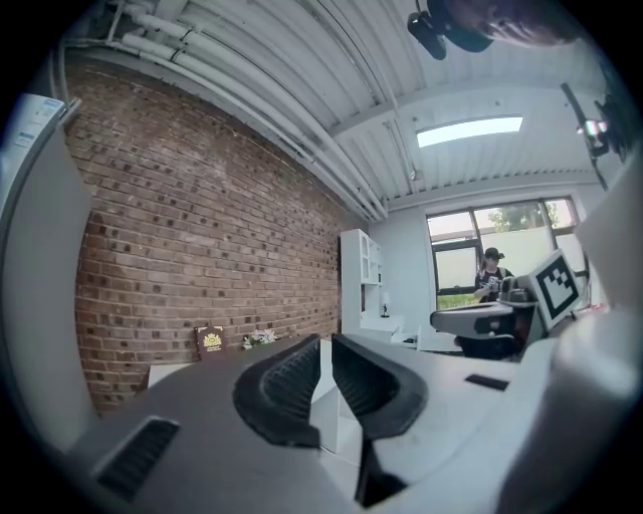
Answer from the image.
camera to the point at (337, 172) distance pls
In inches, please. About 65.4 in.
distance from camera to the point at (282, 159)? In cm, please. That's 134.5 cm.
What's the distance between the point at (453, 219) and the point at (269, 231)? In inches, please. Estimated: 130.2 in.
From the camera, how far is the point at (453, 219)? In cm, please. 241.6 cm.
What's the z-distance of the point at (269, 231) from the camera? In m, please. Depth: 1.162 m.
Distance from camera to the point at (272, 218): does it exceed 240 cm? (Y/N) N
